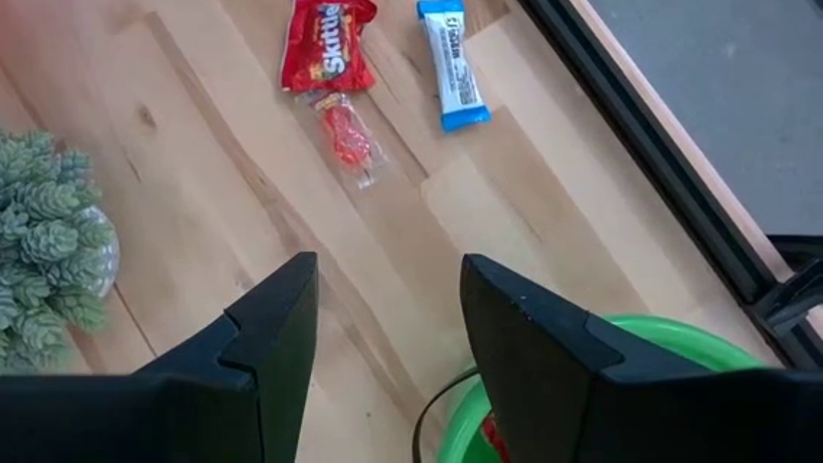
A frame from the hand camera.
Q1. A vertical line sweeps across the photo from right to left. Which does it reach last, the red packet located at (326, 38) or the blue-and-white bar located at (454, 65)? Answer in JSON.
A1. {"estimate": "the red packet"}

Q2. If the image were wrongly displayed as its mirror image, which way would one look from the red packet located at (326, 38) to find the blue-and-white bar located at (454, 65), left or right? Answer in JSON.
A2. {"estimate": "left"}

